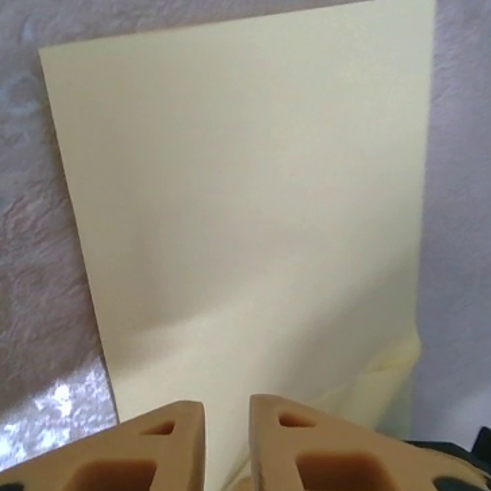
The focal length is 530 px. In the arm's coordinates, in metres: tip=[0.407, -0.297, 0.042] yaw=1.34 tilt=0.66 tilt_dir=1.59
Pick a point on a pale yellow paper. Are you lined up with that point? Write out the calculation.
Pale yellow paper: pixel (243, 157)
Where the gripper would land, going straight down: (159, 364)
Gap right in the picture: about 0.020 m
Gap up in the picture: about 0.043 m
Picture right, in the arm's axes = (cos(yaw), sin(yaw)) = (cos(1.34), sin(1.34)) = (0.229, 0.973)
Picture up, in the arm's axes = (-sin(yaw), cos(yaw)) = (-0.973, 0.229)
Move = gap right * picture right + gap up * picture up = 0.020 * (0.229, 0.973) + 0.043 * (-0.973, 0.229) = (-0.037, 0.029) m
Target = tip + move = (0.407, -0.297) + (-0.037, 0.029) = (0.370, -0.268) m
Length of the move = sqrt((-0.037)^2 + 0.029^2) = 0.047 m
Lined up (within 0.02 m)? 0.047 >= 0.02, so no
